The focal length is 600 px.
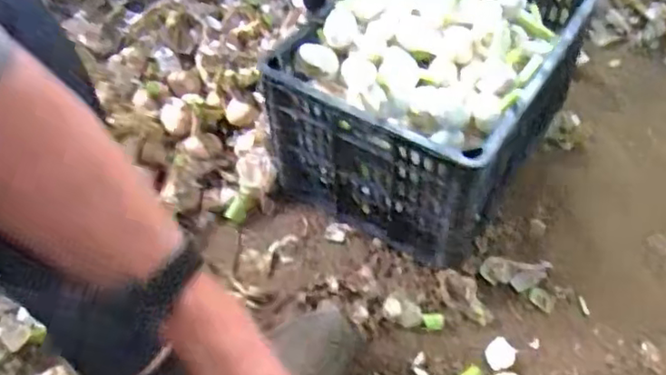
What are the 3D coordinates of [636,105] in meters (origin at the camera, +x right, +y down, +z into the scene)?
(0.533, -0.143, 0.987)

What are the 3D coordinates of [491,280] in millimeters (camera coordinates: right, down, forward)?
(219, 125, 804)

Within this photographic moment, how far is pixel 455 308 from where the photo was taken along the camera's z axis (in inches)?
30.41

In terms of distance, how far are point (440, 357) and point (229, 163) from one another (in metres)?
0.429

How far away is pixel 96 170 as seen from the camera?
1.242 ft

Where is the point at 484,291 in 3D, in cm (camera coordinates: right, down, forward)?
(20.8, 14.0, 80.2)

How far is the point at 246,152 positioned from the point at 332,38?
0.768 feet

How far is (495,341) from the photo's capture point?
2.412 ft

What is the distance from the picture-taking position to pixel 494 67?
756mm

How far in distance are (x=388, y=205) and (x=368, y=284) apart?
0.352 ft

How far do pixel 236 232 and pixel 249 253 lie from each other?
40mm

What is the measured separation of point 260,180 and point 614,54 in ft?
2.352

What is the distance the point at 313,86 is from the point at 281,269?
26.3 centimetres

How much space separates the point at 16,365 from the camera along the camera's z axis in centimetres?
76.1

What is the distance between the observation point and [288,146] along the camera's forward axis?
0.828 m

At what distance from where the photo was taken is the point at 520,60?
0.767 metres

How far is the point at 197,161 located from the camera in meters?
0.934

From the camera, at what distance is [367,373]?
0.726 m
